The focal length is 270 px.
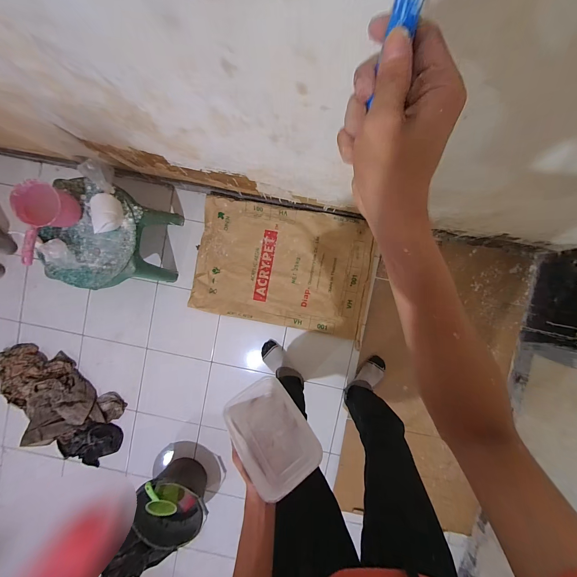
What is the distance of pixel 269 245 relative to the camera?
46.81 inches

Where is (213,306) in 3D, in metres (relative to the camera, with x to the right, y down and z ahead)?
(-0.330, 0.080, 1.194)

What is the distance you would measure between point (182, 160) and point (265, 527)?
3.089 ft

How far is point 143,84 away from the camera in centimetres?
48.9

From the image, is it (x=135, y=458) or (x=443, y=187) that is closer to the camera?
(x=443, y=187)

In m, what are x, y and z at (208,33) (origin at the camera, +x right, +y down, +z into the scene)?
(-0.101, -0.324, 0.346)

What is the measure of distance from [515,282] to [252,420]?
1.266 metres

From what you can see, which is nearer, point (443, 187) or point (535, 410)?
point (443, 187)

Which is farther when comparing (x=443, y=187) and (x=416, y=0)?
(x=443, y=187)

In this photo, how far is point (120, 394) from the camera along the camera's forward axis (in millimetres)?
1278

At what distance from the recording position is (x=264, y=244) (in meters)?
1.191

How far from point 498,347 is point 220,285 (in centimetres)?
123.1

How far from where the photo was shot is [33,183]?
2.731ft

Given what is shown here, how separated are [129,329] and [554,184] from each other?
1532 mm

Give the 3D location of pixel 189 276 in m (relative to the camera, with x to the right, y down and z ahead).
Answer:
(-0.448, -0.054, 1.236)

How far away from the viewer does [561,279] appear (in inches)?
40.53

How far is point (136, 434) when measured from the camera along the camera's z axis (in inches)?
51.14

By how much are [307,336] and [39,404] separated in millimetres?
1283

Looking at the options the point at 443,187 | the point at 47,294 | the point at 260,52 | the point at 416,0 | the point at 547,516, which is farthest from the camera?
the point at 47,294

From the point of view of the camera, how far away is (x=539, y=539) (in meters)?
0.215

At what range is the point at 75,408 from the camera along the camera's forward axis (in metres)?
1.277

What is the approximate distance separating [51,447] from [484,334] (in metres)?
2.043

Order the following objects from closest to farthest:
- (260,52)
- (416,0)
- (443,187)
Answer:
(416,0)
(260,52)
(443,187)
